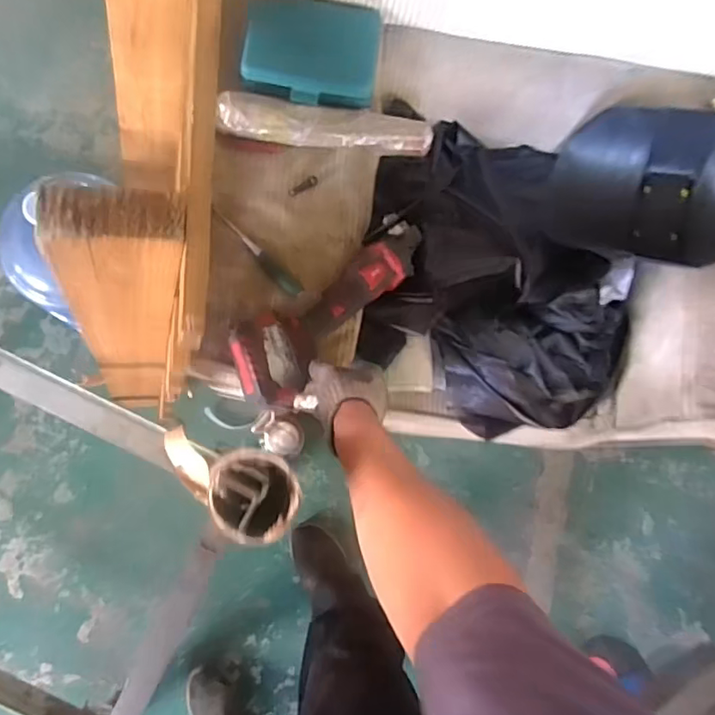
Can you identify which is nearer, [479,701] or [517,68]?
[479,701]

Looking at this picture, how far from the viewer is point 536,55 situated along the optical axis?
0.911 metres

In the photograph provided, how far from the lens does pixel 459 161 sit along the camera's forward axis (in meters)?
0.971

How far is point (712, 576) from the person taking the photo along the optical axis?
1.471 m

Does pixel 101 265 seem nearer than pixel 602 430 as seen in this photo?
Yes

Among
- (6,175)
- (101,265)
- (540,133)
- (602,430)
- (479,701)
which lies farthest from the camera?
(6,175)

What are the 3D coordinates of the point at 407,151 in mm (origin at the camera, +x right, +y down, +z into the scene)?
(71, -310, 880)

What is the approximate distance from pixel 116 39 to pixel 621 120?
2.519 ft

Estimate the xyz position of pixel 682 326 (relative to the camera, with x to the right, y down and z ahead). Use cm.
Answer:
(52.1, -4.6, 96.1)

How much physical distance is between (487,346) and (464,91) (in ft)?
1.351

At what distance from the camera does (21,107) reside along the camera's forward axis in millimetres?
1330

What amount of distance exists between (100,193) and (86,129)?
1181mm

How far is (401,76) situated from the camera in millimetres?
919

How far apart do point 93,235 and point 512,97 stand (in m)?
0.796

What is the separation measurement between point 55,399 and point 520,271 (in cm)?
73.1

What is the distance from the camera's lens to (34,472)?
3.974ft

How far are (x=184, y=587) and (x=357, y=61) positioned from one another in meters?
0.787

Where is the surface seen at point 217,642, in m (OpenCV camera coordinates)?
(-0.326, 0.662, 1.219)

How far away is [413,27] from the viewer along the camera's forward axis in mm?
887

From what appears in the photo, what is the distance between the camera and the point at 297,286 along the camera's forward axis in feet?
2.709

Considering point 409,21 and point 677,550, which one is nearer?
point 409,21

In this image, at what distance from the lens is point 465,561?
16.51 inches

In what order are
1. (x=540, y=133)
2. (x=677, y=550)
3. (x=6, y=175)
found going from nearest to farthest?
(x=540, y=133) < (x=6, y=175) < (x=677, y=550)
